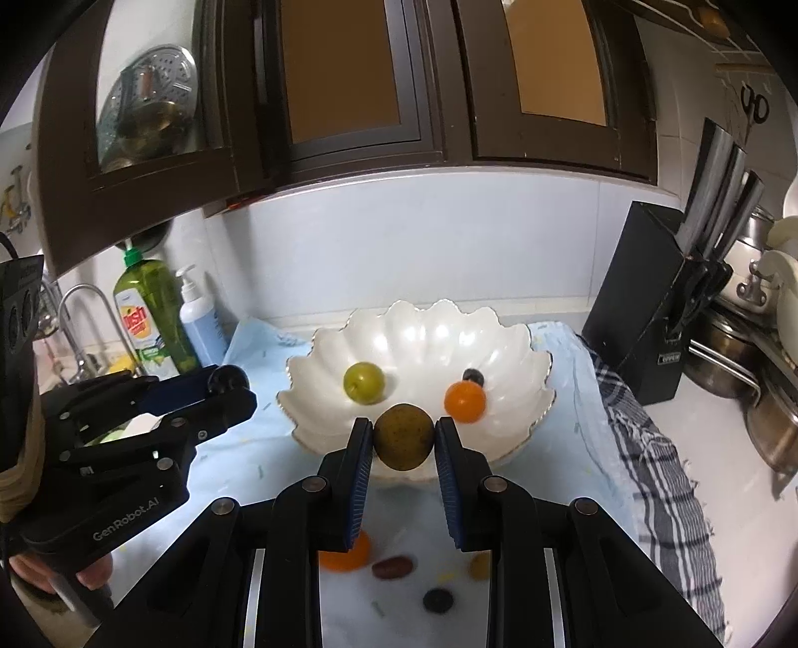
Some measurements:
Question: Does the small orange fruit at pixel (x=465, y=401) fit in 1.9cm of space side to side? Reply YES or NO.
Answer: NO

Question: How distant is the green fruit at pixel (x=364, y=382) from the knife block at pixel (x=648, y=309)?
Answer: 32.6cm

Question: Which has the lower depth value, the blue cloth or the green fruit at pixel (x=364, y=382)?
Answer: the blue cloth

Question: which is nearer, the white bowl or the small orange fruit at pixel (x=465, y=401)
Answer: the small orange fruit

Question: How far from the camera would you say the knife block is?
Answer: 25.1cm

